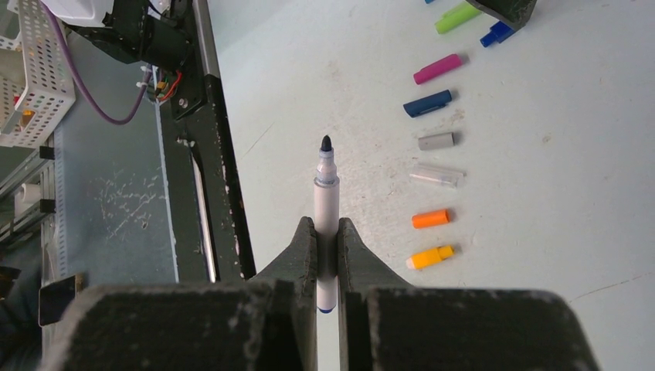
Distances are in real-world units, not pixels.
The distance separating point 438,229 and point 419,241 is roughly 2.0 centimeters.
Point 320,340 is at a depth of 33.8 centimeters.
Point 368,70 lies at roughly 34.2 centimeters from the camera.
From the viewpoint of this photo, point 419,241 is 29.7 centimeters away.
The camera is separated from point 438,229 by 29.1 centimeters.
